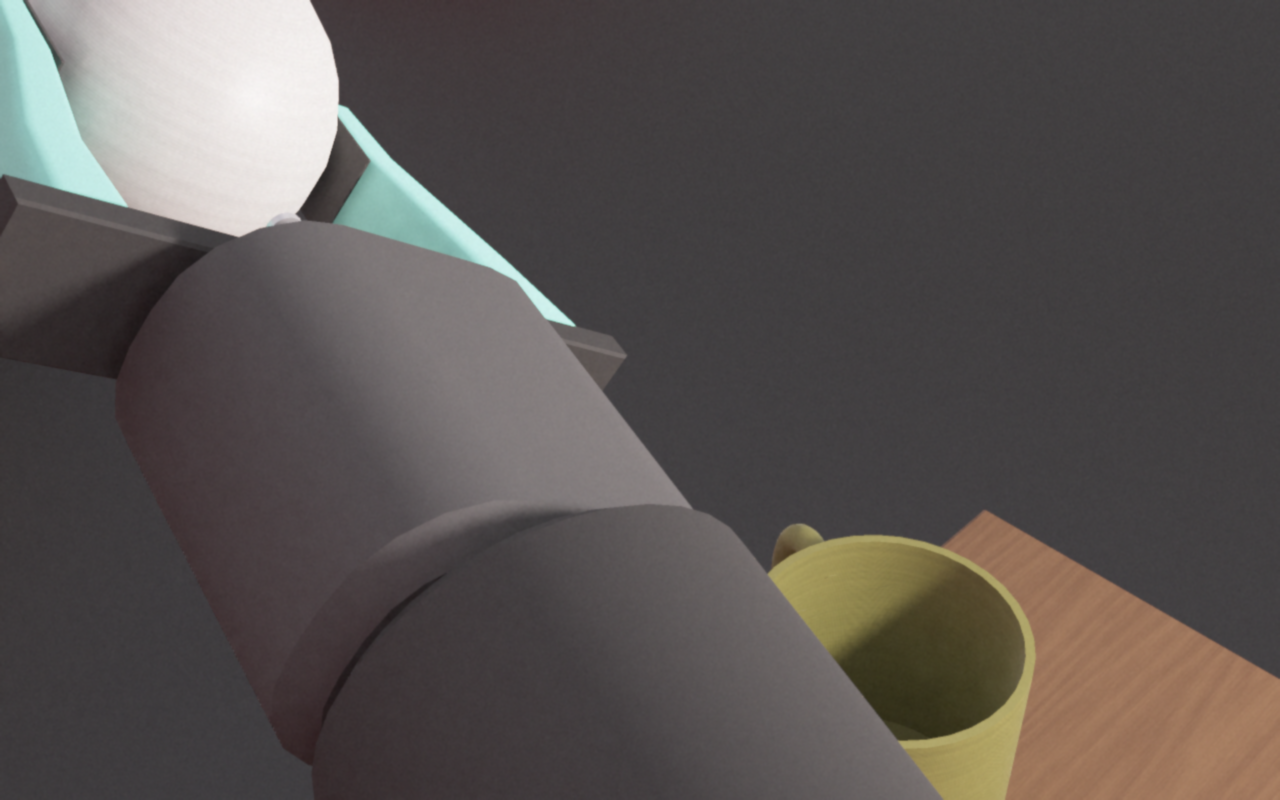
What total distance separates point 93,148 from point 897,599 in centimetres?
41.1

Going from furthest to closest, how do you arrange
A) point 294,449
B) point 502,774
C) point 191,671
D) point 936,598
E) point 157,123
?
point 191,671 > point 936,598 > point 157,123 > point 294,449 > point 502,774

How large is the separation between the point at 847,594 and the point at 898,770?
449mm

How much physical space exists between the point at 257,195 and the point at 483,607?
0.118 metres

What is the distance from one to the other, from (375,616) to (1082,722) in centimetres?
52.5

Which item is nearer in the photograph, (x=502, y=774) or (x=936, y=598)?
(x=502, y=774)

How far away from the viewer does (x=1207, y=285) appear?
6.484ft

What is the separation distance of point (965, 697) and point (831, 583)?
6.4 cm

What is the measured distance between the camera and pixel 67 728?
148.1cm

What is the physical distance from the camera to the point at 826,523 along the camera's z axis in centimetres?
168.1

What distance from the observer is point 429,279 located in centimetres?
24.6

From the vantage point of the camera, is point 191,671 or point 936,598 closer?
point 936,598

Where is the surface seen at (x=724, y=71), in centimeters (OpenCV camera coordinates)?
(10.5, -40.6, 230.7)

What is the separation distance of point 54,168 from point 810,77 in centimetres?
211.7

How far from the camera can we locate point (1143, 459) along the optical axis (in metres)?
1.758

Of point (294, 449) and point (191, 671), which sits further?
point (191, 671)

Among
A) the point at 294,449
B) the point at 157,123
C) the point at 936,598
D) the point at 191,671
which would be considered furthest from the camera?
the point at 191,671

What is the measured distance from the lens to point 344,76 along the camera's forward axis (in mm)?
2279

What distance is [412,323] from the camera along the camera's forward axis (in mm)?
231

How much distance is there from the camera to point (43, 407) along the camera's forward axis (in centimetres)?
178.5

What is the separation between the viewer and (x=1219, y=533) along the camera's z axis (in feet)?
5.516

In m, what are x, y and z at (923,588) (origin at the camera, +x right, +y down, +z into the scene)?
(0.096, 0.064, 0.631)

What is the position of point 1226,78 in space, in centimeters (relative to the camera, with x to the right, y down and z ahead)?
(72.9, -39.9, 231.7)
